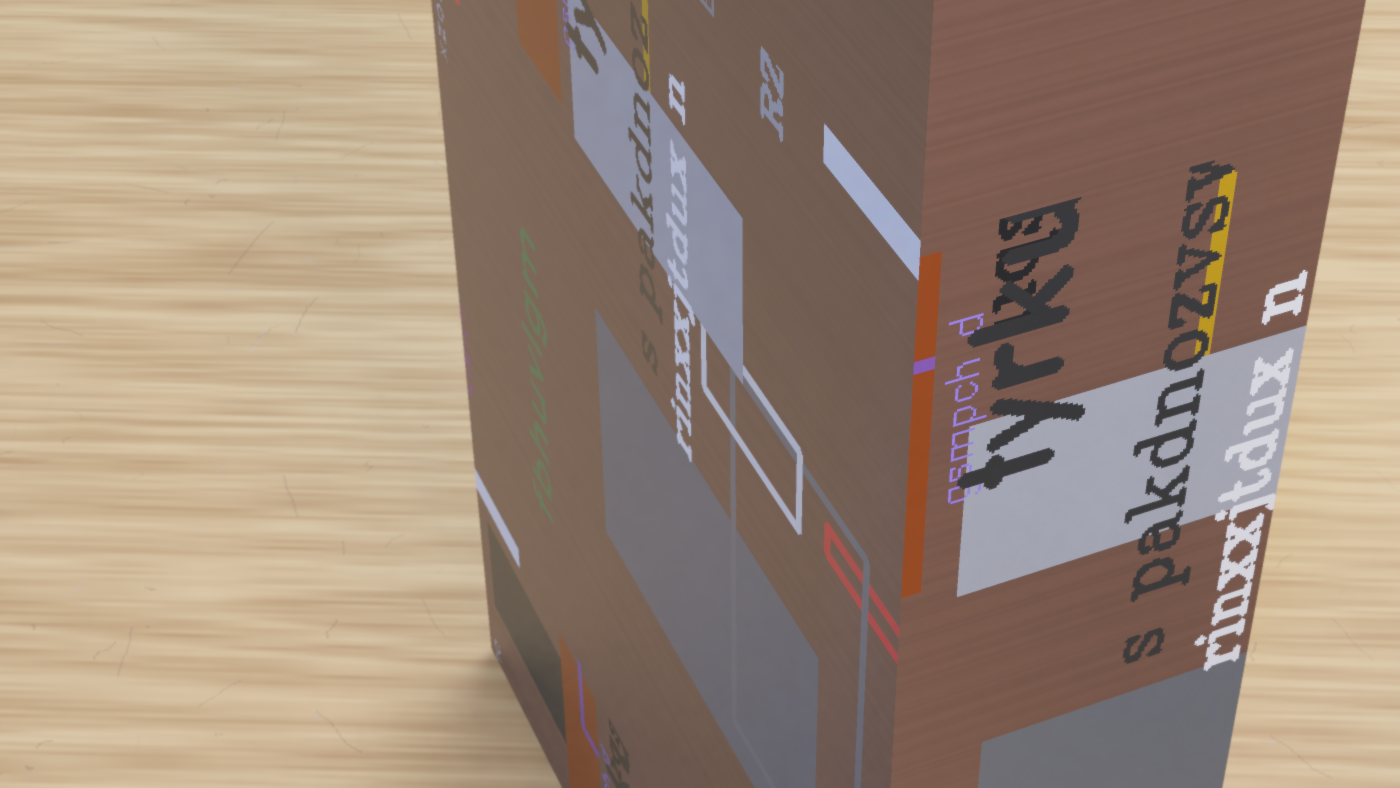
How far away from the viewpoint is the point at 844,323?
12.48 inches

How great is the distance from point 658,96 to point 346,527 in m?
0.275

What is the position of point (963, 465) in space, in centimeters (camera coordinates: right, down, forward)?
(3.2, 0.9, 31.4)

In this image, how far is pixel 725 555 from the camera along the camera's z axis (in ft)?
1.283

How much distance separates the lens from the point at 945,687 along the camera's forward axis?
0.339 meters

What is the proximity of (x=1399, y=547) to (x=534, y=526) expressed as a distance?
220mm

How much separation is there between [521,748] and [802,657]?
0.667 feet

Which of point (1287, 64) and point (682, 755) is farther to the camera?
point (682, 755)

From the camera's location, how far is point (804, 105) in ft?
1.017

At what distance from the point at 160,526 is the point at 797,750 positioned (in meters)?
0.274

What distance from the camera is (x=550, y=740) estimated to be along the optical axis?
0.549 meters

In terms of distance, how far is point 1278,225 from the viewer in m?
0.310

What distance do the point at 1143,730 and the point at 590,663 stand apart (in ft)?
0.510

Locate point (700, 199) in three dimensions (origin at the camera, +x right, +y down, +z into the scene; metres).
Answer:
(0.000, -0.027, 0.357)

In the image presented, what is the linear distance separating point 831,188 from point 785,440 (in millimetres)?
52

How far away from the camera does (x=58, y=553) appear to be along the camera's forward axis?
0.609 metres

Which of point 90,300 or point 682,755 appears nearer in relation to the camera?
point 682,755

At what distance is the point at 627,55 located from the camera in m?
0.370

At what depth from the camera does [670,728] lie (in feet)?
1.478

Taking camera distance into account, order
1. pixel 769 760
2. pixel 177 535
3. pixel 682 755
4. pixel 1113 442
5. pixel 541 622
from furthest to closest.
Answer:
pixel 177 535 > pixel 541 622 > pixel 682 755 > pixel 769 760 > pixel 1113 442

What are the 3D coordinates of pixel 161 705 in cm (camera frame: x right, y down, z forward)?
(-12.0, 6.9, 57.2)

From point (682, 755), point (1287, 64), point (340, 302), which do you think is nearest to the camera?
point (1287, 64)

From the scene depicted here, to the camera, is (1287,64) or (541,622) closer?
(1287,64)
